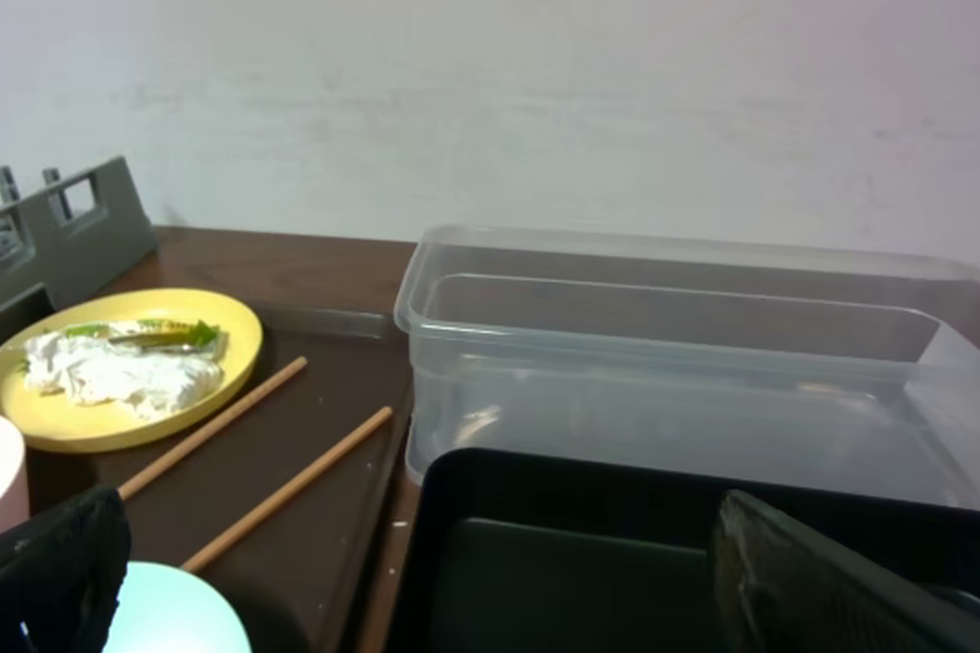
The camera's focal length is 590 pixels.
**how far do the fingers have to go forward to get to the chopstick located at (362,433)**
22.9 cm from the fingertips.

**The chopstick located at (362,433) sits on which side of the fingers, left or right?**
Left for the chopstick located at (362,433).

